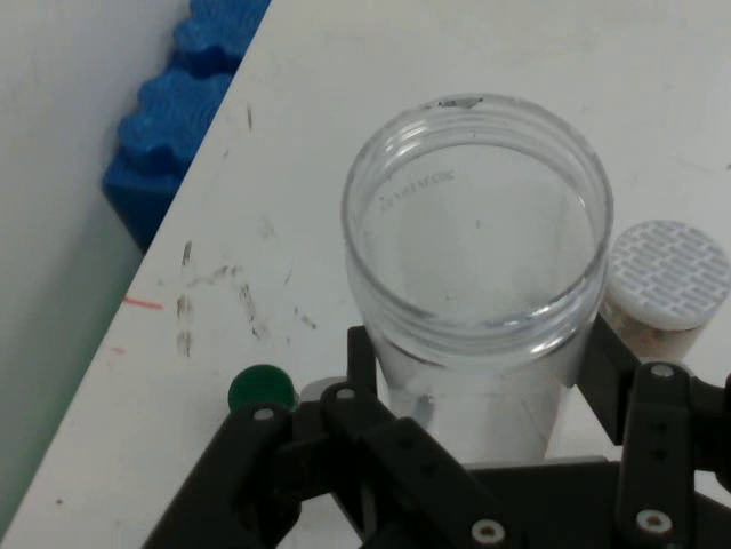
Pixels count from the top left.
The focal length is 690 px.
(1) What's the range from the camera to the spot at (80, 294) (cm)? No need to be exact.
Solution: roughly 72 centimeters
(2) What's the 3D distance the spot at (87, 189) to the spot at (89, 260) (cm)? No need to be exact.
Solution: roughly 8 centimeters
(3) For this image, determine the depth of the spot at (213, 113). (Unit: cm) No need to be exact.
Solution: roughly 70 centimeters
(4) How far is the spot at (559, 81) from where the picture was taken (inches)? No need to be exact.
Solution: roughly 25 inches
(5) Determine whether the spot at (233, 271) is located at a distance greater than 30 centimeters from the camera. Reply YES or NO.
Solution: YES
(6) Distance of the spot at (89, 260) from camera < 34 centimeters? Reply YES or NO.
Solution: NO
